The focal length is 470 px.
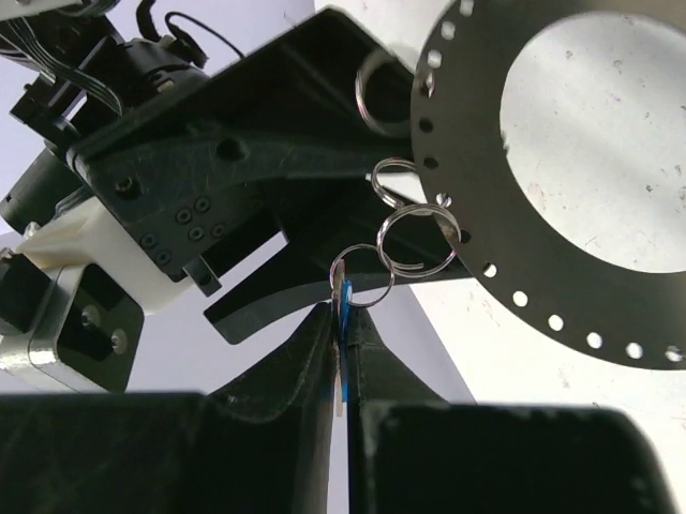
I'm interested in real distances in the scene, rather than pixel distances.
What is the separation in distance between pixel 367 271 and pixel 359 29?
0.286 ft

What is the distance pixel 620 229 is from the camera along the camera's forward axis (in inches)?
11.34

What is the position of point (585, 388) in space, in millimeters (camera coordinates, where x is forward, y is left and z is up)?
(386, -208, -112)

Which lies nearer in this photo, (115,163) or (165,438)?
(165,438)

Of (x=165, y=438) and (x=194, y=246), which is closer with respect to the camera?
(x=165, y=438)

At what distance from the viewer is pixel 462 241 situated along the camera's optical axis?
0.15 m

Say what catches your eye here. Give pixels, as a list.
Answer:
- keyring (455, 224)

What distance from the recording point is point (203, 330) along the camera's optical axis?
768 mm

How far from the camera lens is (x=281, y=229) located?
21.0 centimetres

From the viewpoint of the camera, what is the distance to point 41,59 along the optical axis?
0.20m

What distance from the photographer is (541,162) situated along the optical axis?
0.34 m

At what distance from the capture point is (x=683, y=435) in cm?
29.8

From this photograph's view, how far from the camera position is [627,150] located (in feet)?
0.86

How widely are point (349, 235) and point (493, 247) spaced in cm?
7.1

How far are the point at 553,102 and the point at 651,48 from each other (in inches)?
3.07

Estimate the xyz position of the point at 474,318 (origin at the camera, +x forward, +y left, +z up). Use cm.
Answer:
(56.0, -16.1, -7.5)

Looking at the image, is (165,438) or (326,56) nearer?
(165,438)

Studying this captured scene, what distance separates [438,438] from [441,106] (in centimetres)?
11.7
